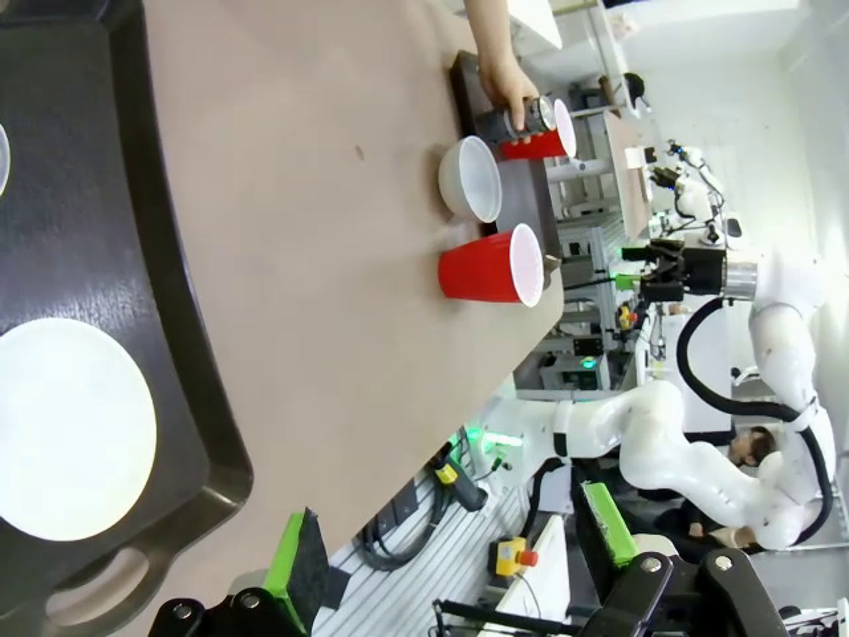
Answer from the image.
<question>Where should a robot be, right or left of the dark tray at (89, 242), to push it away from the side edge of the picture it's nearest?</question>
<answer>Left</answer>
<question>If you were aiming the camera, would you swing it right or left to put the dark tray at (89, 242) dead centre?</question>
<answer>Left</answer>
